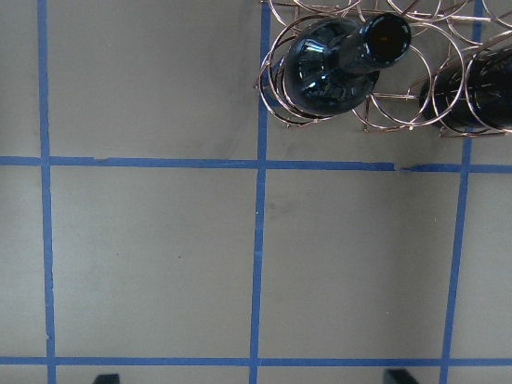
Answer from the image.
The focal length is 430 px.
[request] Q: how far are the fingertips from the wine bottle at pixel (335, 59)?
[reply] Estimated at 0.217 meters.
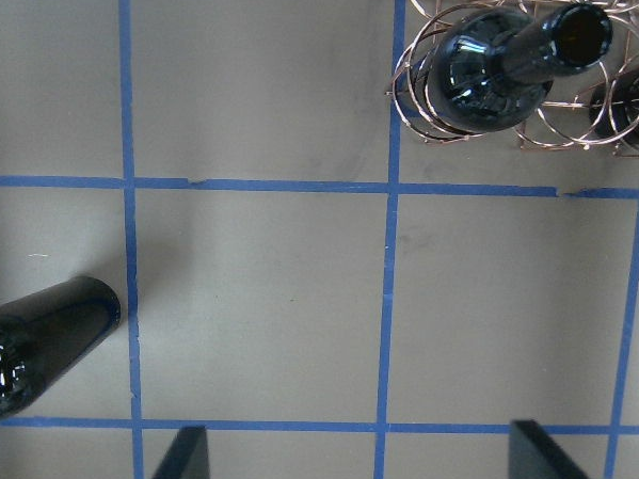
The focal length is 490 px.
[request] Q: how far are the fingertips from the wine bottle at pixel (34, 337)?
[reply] Estimated at 0.271 meters.
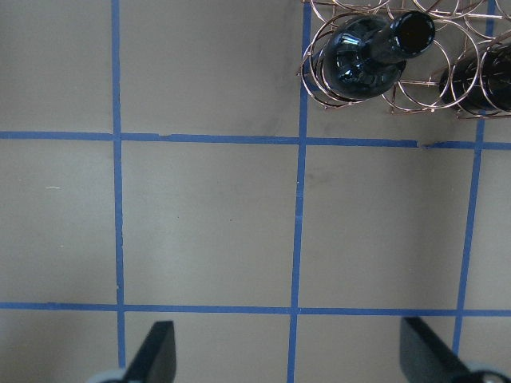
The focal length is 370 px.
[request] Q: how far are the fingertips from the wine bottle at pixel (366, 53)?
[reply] Estimated at 0.221 meters.
